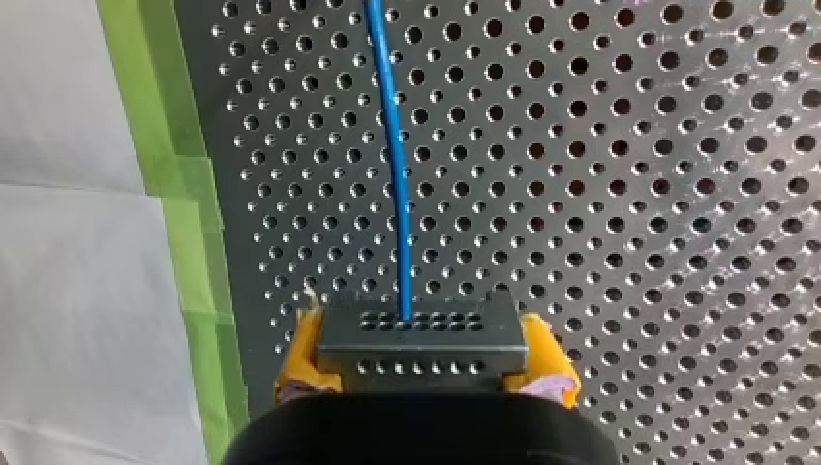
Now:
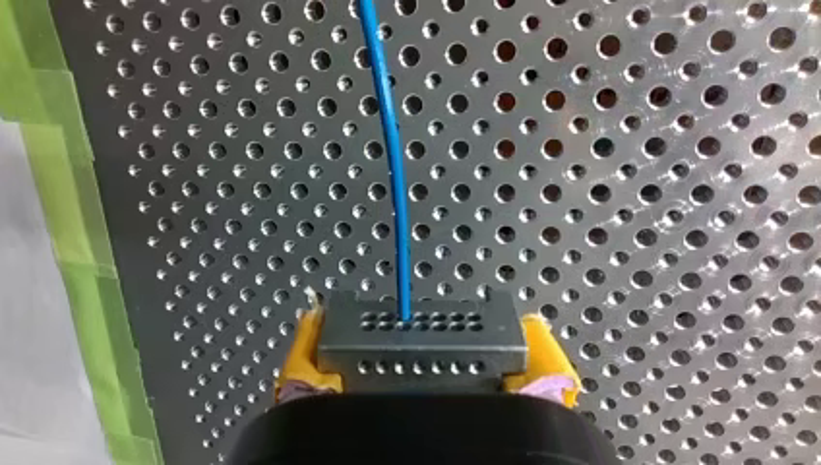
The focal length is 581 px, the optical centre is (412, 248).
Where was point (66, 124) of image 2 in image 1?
[202, 200]
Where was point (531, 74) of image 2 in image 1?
[596, 164]
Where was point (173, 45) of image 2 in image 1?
[298, 140]
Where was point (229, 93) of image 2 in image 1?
[343, 178]
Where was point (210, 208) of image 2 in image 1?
[319, 268]
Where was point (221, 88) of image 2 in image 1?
[336, 173]
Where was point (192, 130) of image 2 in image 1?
[309, 206]
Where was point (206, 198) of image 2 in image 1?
[317, 260]
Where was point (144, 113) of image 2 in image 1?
[269, 191]
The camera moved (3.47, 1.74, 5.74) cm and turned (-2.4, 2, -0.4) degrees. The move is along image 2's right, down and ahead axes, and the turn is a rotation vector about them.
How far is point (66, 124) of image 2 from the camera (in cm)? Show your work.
Match in image 1: (202, 200)
Lens distortion: small
With the camera's turn undone = (202, 200) rotated by (2.4, -2, 0.4) degrees = (178, 173)
Disparity in x = 178 - 66 = 112 px
Pixels from centre = 178 - 412 = -234 px
Depth = (focal length * move right - pixels from centre * move ahead) / disparity = (581 * 3.47 - (-234) * 5.74) / 112 = (2016.07 - (-1343.16)) / 112 = 3359.23 / 112 = 30.0 cm
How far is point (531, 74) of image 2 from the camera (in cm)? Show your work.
Match in image 1: (596, 164)
Lens distortion: small
With the camera's turn undone = (596, 164) rotated by (2.4, -2, 0.4) degrees = (576, 141)
Disparity in y = 141 - 74 = 67 px
Pixels from centre = 141 - 248 = -107 px
Depth = (focal length * move down - pixels from centre * move ahead) / disparity = (581 * 1.74 - (-107) * 5.74) / 67 = (1010.94 - (-614.18)) / 67 = 1625.12 / 67 = 24.3 cm
